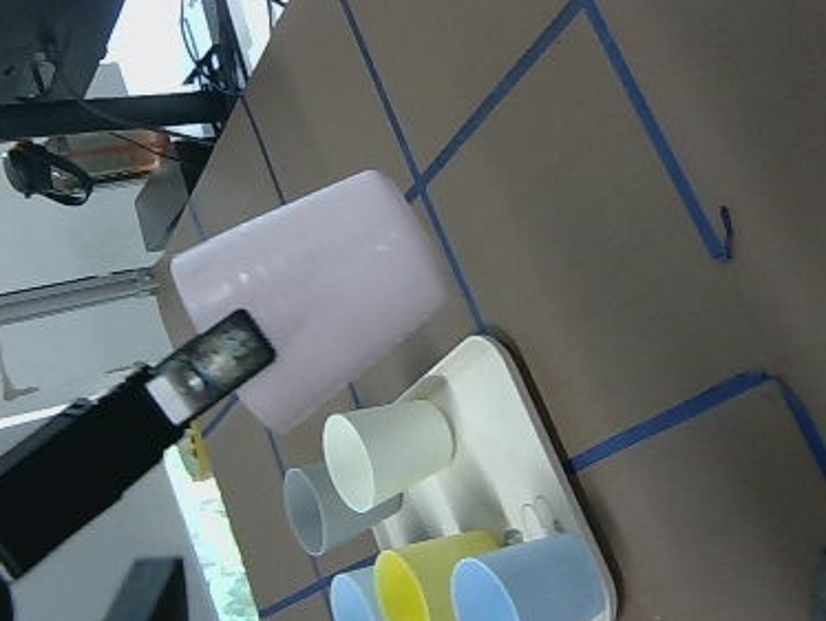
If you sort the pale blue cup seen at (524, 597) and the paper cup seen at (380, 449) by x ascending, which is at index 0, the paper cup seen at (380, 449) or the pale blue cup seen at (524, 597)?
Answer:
The paper cup.
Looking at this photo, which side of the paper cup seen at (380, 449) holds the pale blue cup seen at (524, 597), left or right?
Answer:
Right.
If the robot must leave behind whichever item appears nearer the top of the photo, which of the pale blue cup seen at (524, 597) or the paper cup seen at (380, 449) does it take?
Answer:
The pale blue cup.
